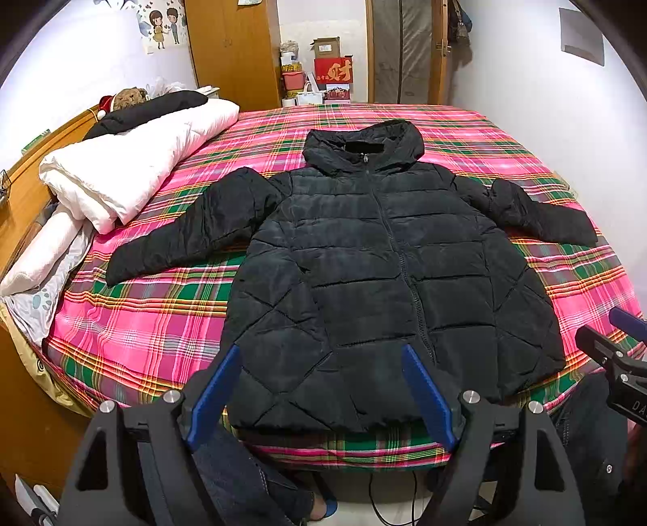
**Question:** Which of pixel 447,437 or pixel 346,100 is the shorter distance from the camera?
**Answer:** pixel 447,437

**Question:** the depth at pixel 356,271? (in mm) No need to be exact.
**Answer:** 338 millimetres

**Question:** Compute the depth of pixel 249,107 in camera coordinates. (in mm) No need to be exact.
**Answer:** 1961 millimetres

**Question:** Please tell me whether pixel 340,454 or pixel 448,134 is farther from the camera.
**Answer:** pixel 448,134

